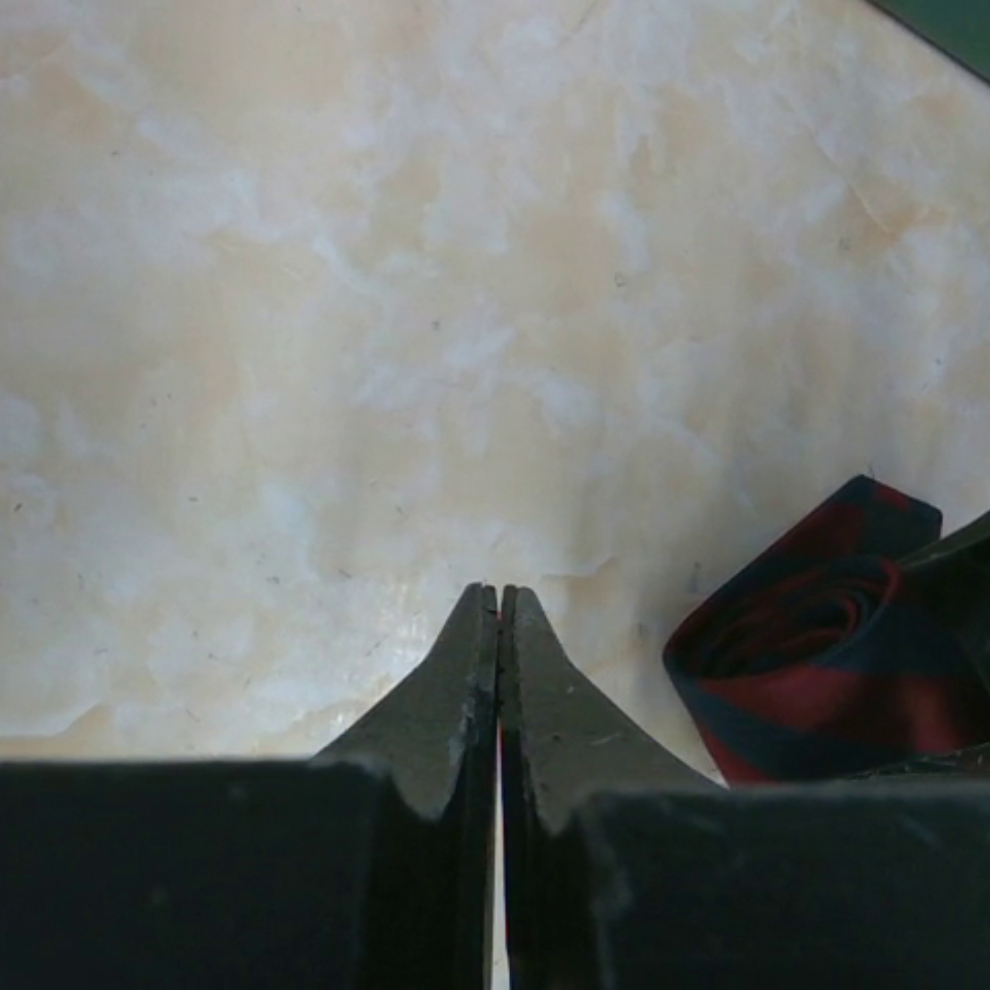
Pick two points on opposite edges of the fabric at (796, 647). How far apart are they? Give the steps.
Actual size ≈ 7.7 cm
Opposite edges: (675, 685), (924, 608)
Size in pixels = sqrt((924 - 675)^2 + (685 - 608)^2) = 261 px
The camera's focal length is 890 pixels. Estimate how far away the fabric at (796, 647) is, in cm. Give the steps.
Distance = focal length * actual size / size in pixels = 890 * 7.7 / 261 = 26.3 cm
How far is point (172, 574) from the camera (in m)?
0.21
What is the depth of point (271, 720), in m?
0.23
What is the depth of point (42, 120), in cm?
19.7
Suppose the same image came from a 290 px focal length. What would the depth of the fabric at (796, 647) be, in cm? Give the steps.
Distance = focal length * actual size / size in pixels = 290 * 7.7 / 261 = 8.6 cm
